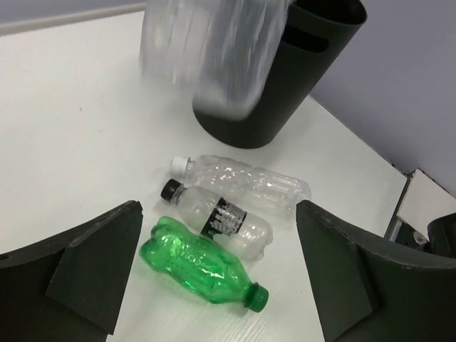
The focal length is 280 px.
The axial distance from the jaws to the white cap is 0.172 m.
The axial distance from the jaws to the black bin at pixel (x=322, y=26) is 0.245 m.
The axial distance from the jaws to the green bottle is 0.037 m.
